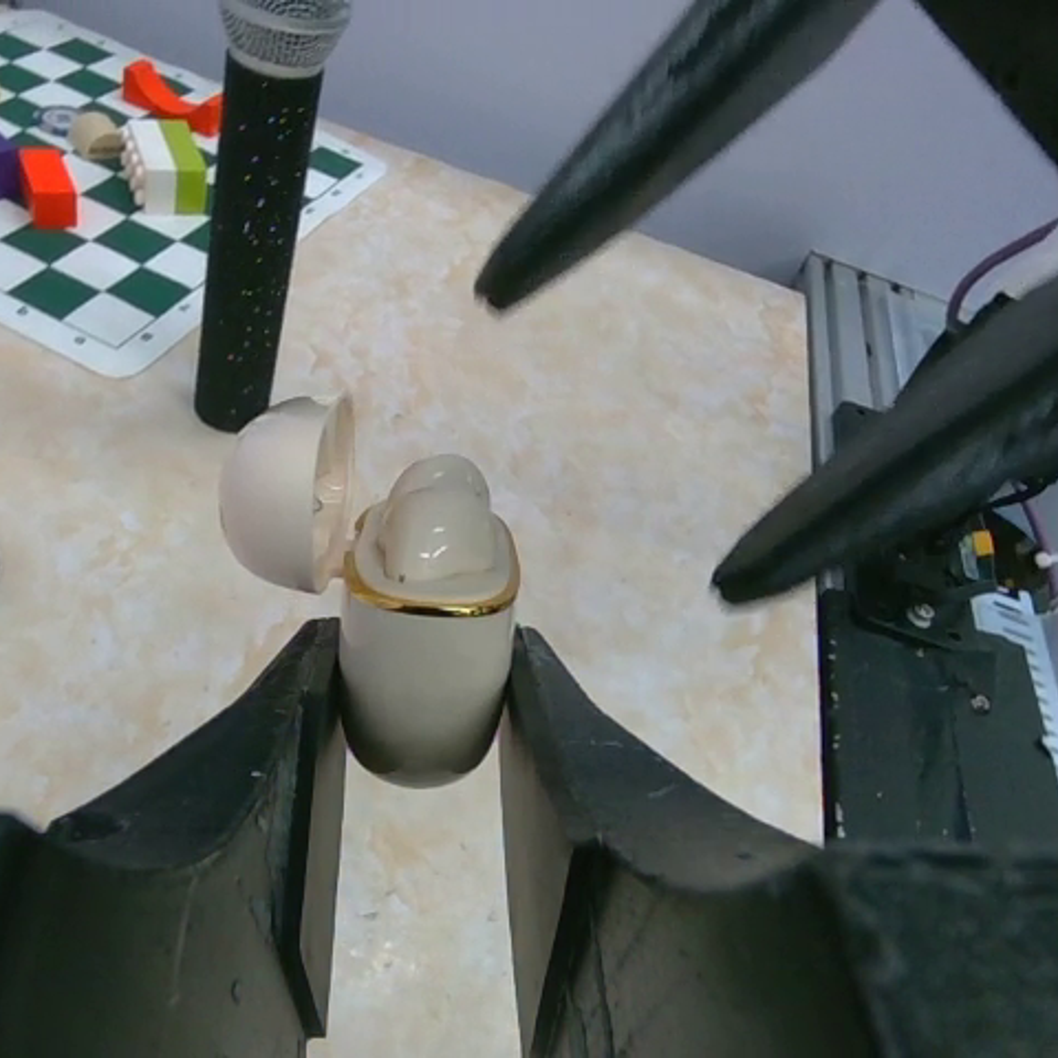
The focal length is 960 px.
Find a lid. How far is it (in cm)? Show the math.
Pixel: (289, 463)
Endpoints: (280, 586), (289, 401)
Apparent size = √((289 − 280)² + (586 − 401)²) = 185 px
Real size ≈ 2.2 cm
Distance = focal length × real size / apparent size = 960 × 2.2 / 185 = 11.4 cm
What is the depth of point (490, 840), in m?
0.374
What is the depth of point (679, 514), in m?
0.535
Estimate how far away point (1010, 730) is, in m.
0.471
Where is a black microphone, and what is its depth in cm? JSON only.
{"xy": [256, 131], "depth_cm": 38.2}
